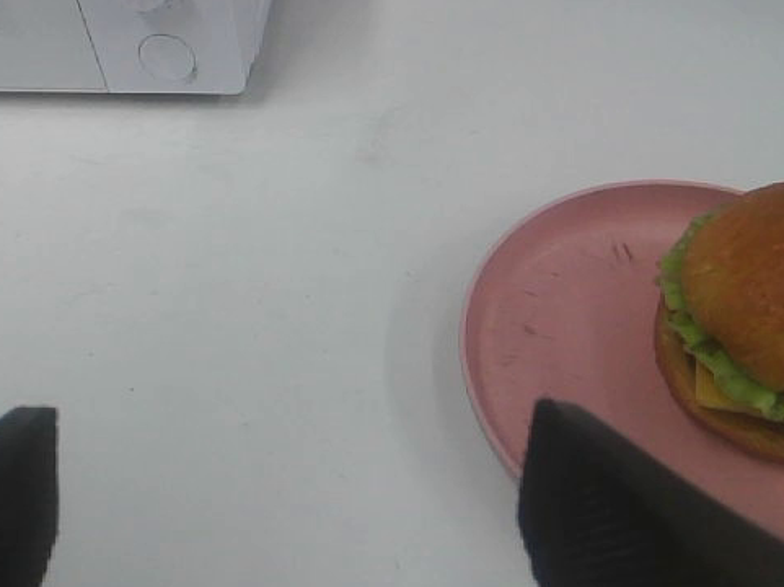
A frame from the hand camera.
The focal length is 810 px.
[request] How distant is the pink plate @ (568, 315) from the gripper fingertips in mm? Tell me briefly.
[reply] Distance from the fingertips to the pink plate @ (568, 315): 318 mm.
[request] Say whether the burger @ (747, 322) is left of the gripper. Reply YES or NO.
[reply] NO
[request] How much approach distance remains between the fingertips and the burger @ (747, 322) in mm? Use a full sentence.
[reply] Looking down the gripper's axis, the fingertips are behind the burger @ (747, 322) by 170 mm.
